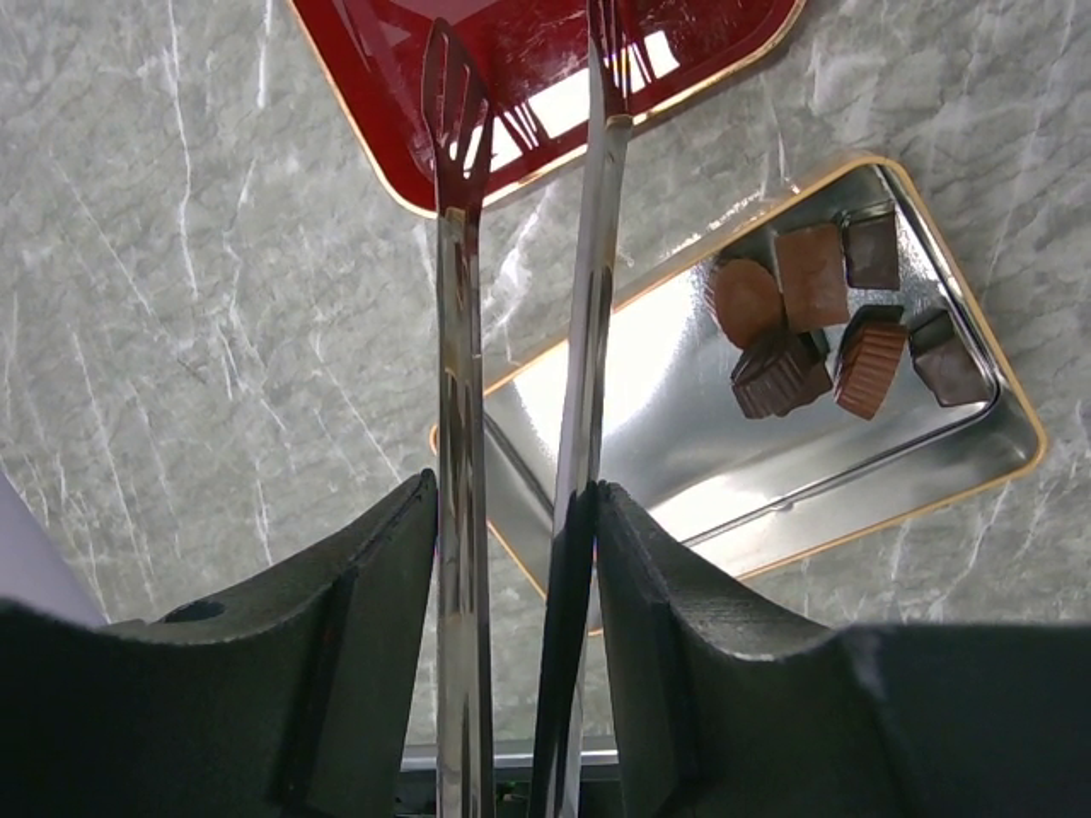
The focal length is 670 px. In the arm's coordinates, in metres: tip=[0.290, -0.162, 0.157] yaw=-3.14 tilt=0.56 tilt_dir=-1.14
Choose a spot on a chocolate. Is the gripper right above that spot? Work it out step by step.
Chocolate: at (808, 254)
Where the gripper would land: (619, 331)
Error right in the picture ~ 0.068 m
Error up in the picture ~ 0.038 m
Picture right, in the arm's axes = (cos(yaw), sin(yaw)) = (cos(-3.14), sin(-3.14)) = (-1.000, -0.002)
Picture up, in the arm's axes = (-sin(yaw), cos(yaw)) = (0.002, -1.000)
Move = error right * picture right + error up * picture up = 0.068 * (-1.000, -0.002) + 0.038 * (0.002, -1.000) = (-0.068, -0.038) m
Target = tip + move = (0.290, -0.162) + (-0.068, -0.038) = (0.222, -0.200) m
Length of the move = sqrt((-0.068)**2 + (-0.038)**2) = 0.078 m
Lined up (within 0.02 m)? 0.078 >= 0.02, so no
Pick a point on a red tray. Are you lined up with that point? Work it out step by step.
Red tray: at (529, 43)
Where the gripper would land: (619, 331)
Error right in the picture ~ -0.038 m
Error up in the picture ~ 0.107 m
Picture right, in the arm's axes = (cos(yaw), sin(yaw)) = (cos(-3.14), sin(-3.14)) = (-1.000, -0.002)
Picture up, in the arm's axes = (-sin(yaw), cos(yaw)) = (0.002, -1.000)
Move = error right * picture right + error up * picture up = -0.038 * (-1.000, -0.002) + 0.107 * (0.002, -1.000) = (0.038, -0.107) m
Target = tip + move = (0.290, -0.162) + (0.038, -0.107) = (0.328, -0.269) m
Length of the move = sqrt(0.038**2 + (-0.107)**2) = 0.114 m
Lined up (within 0.02 m)? 0.114 >= 0.02, so no
